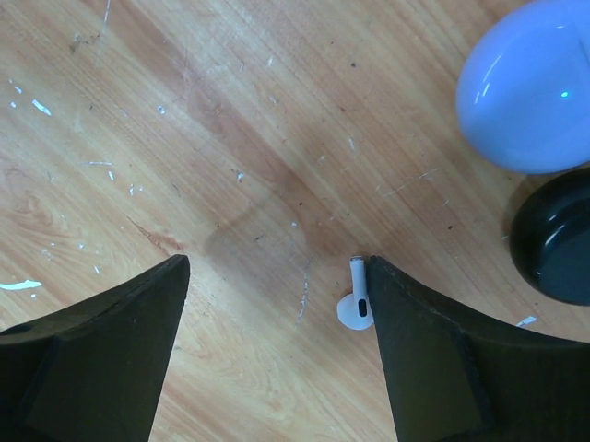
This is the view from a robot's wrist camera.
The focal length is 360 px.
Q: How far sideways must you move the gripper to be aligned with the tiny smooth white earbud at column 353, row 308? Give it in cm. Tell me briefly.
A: Should be 3 centimeters to the right.
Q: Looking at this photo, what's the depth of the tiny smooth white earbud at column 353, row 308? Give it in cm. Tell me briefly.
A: 16 centimeters.
